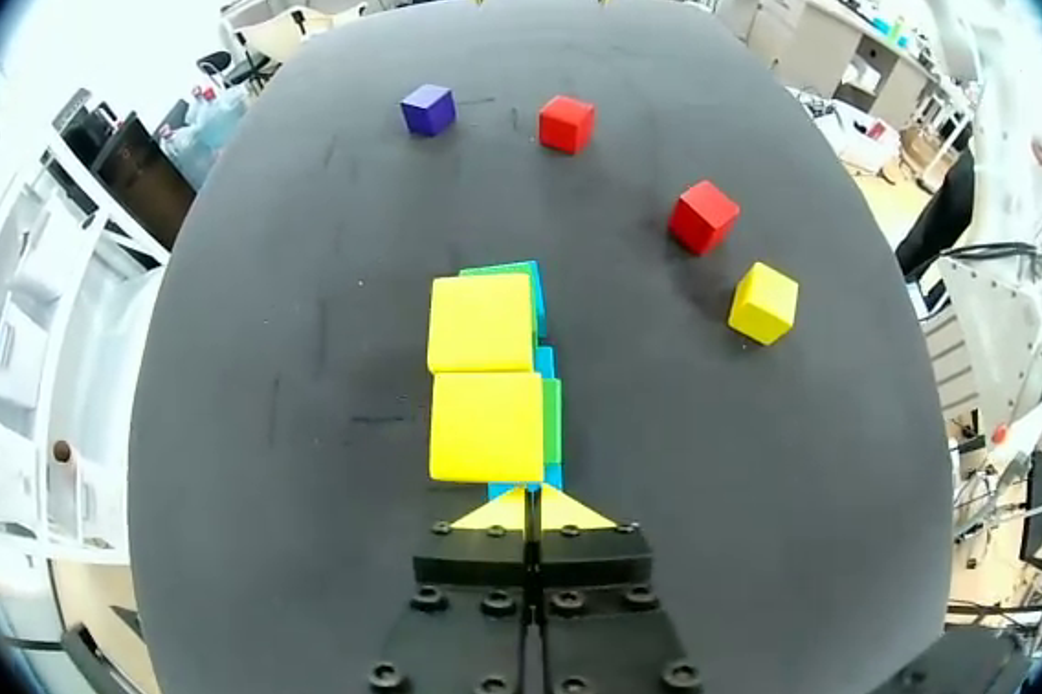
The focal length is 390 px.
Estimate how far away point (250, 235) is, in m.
0.248
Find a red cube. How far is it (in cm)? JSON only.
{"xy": [703, 219], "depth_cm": 20.4}
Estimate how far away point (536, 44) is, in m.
0.341
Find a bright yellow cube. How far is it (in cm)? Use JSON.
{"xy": [483, 314], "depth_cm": 11.6}
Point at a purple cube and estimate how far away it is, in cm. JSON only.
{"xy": [430, 112], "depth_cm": 25.3}
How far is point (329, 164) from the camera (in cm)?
27.3
